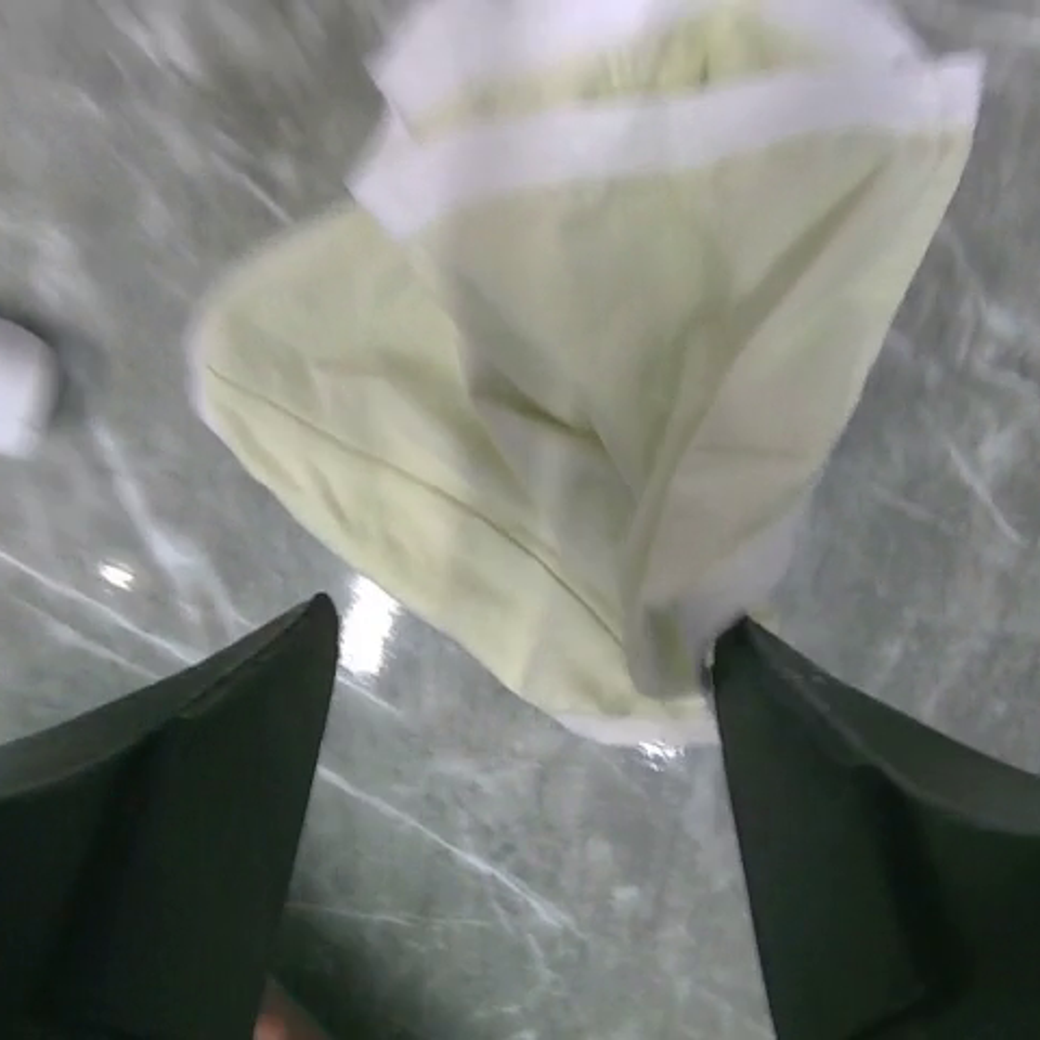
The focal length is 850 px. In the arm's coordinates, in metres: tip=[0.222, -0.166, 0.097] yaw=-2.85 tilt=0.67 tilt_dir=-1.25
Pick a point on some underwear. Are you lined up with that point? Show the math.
Underwear: at (583, 391)
Spot straight below the gripper: (547, 526)
Offset right in the image ~ 0.010 m
Offset up in the image ~ 0.039 m
Image right, in the arm's axes = (cos(yaw), sin(yaw)) = (cos(-2.85), sin(-2.85)) = (-0.958, -0.287)
Image up, in the arm's axes = (-sin(yaw), cos(yaw)) = (0.287, -0.958)
Move = offset right * image right + offset up * image up = 0.010 * (-0.958, -0.287) + 0.039 * (0.287, -0.958) = (0.002, -0.040) m
Target = tip + move = (0.222, -0.166) + (0.002, -0.040) = (0.224, -0.206) m
Length of the move = sqrt(0.002**2 + (-0.040)**2) = 0.040 m
Lined up (within 0.02 m)? 0.040 >= 0.02, so no
